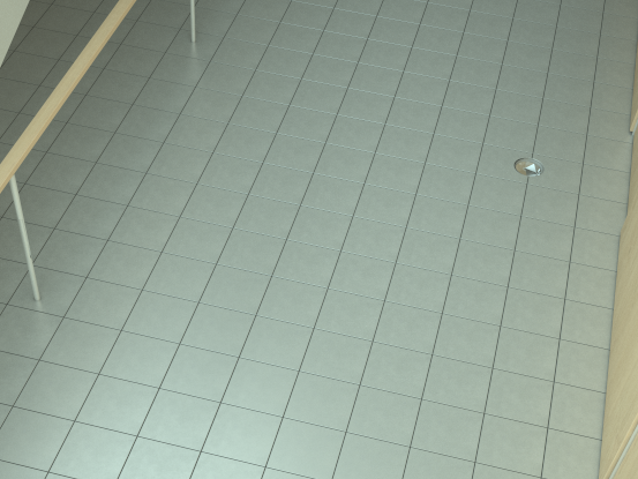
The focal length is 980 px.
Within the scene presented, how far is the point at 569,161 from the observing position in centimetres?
659

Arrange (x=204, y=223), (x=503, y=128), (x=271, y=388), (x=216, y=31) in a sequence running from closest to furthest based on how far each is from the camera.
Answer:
(x=271, y=388)
(x=204, y=223)
(x=503, y=128)
(x=216, y=31)

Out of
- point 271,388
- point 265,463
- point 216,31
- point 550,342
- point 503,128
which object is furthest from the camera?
point 216,31

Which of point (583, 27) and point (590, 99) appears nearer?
point (590, 99)

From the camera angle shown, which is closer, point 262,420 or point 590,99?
point 262,420

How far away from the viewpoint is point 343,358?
16.8 ft

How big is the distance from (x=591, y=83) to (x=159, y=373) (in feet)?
12.9

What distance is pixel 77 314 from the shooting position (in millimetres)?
5240

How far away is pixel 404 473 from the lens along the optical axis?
4.58 m

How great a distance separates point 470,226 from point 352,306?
3.33 feet

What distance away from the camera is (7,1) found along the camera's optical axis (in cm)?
476

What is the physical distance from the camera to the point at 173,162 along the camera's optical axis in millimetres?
6295

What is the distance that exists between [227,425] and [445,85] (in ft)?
10.9

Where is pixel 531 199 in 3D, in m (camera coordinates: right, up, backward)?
(1.30, 0.22, -6.27)

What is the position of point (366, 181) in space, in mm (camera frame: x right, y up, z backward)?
(288, 329, -6282)

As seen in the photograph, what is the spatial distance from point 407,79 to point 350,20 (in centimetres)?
81

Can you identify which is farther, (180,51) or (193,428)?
(180,51)

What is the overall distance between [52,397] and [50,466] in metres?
0.43

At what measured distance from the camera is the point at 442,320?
17.7ft

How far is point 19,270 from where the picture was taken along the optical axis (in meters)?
5.47

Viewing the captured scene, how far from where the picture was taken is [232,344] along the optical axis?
515cm

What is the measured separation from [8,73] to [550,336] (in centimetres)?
399

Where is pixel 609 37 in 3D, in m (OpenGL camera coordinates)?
(2.12, 1.41, -7.77)
